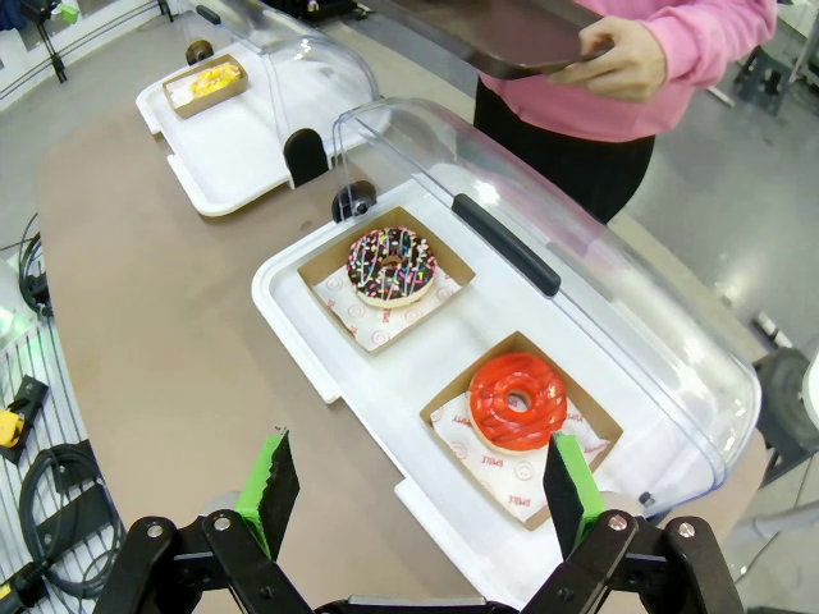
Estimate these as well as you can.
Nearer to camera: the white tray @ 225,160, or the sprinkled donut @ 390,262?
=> The sprinkled donut
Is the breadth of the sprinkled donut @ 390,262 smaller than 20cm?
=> Yes
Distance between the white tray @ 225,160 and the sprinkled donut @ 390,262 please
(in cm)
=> 33.6cm
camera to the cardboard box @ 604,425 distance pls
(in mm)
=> 400mm
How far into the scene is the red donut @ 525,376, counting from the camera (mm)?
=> 408mm
